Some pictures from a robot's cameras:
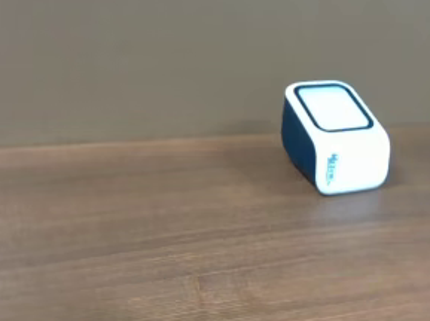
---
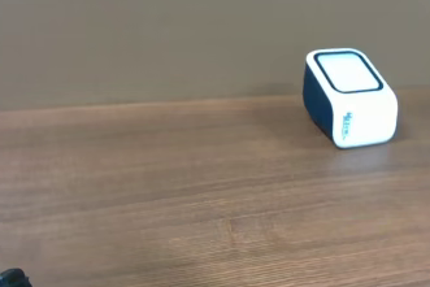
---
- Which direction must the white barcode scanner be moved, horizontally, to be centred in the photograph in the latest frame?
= left
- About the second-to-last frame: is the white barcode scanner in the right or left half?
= right
